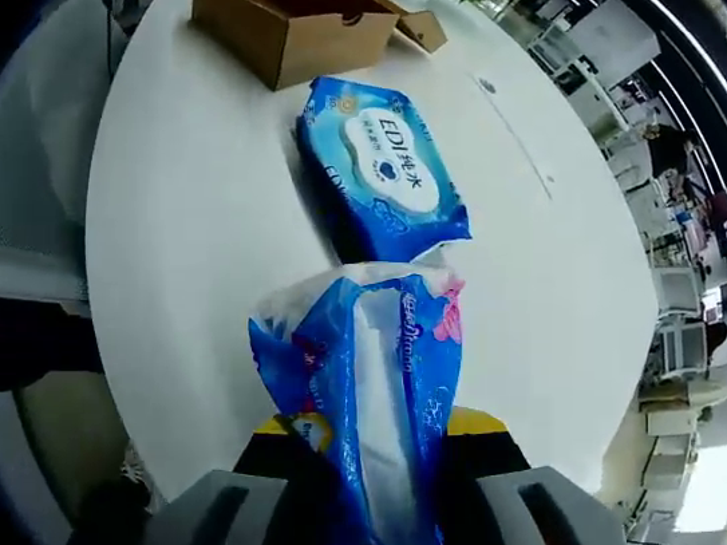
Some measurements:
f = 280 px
Which is nearest the camera out of point [358, 276] and point [467, 359]?
Answer: point [358, 276]
Which lies at a shorter distance from the camera: point [463, 293] or point [347, 364]?
Answer: point [347, 364]
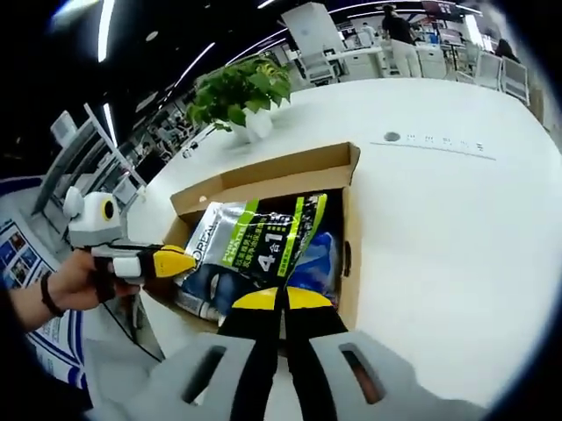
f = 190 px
Which is nearest the camera out of point [164, 139] and point [375, 296]?
Answer: point [375, 296]
Which lies at a shorter distance from the camera: point [427, 295] or point [410, 265]?
Answer: point [427, 295]
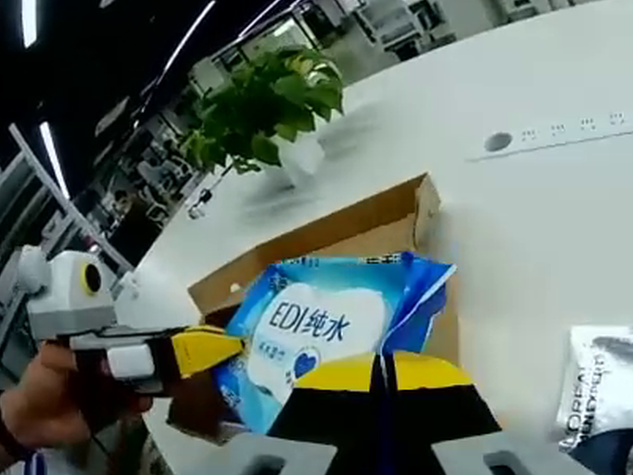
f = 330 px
Which is nearest the camera out of point [232, 109] and point [272, 284]?
Answer: point [272, 284]
Which lies at a shorter distance from the camera: point [237, 43] or point [611, 74]?
Answer: point [611, 74]
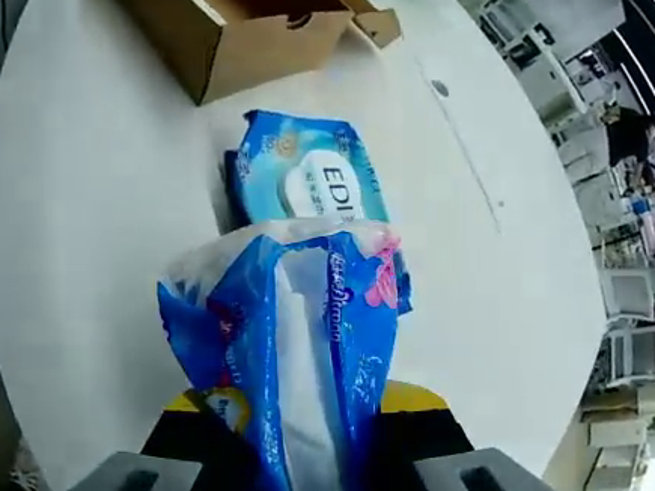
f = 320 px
Which is nearest the camera out of point [374, 179] and point [523, 68]?
Answer: point [374, 179]
Which lies at a shorter distance from the camera: point [136, 252] or point [353, 42]?
Answer: point [136, 252]
